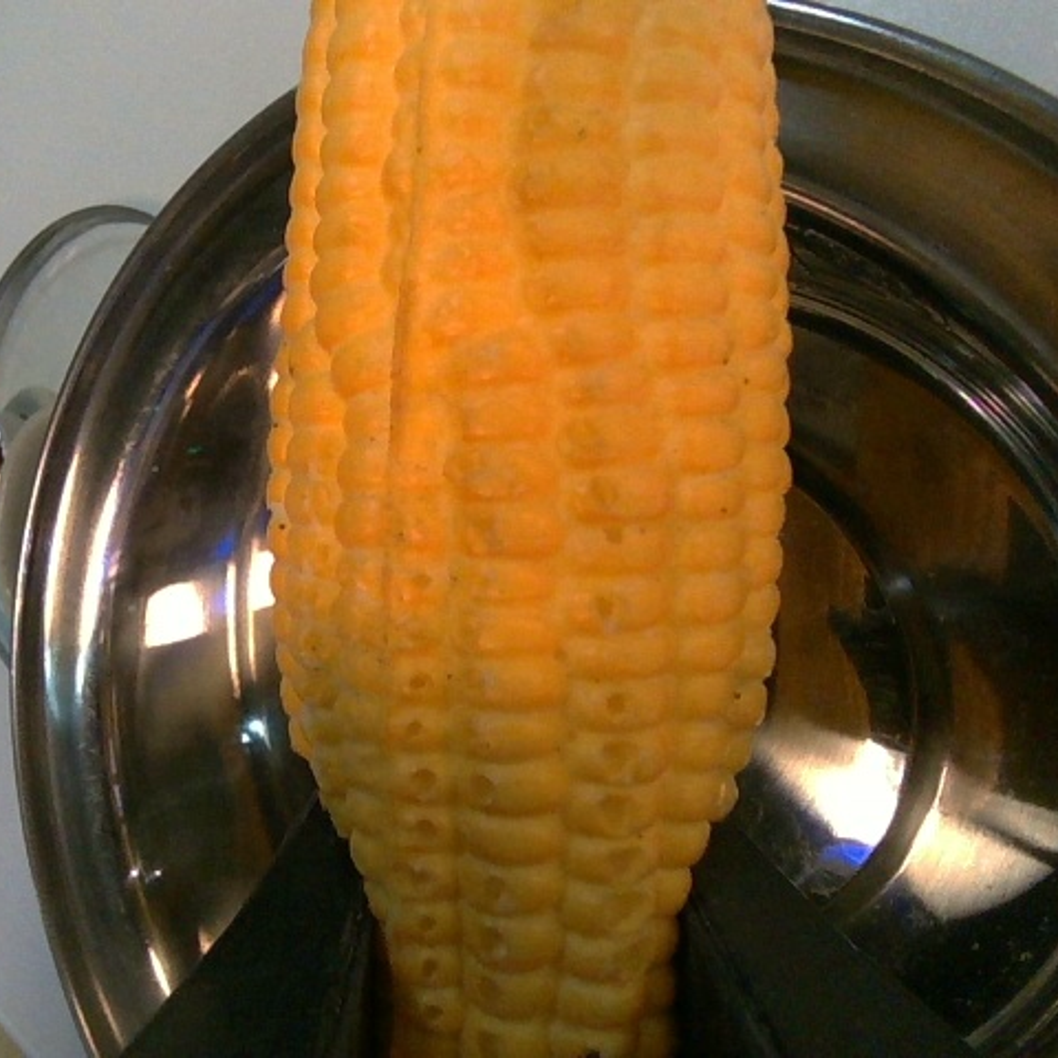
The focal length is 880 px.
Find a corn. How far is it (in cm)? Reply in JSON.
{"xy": [527, 441], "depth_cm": 6.3}
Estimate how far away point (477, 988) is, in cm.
6.9
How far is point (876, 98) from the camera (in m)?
0.11
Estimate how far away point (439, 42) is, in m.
0.07
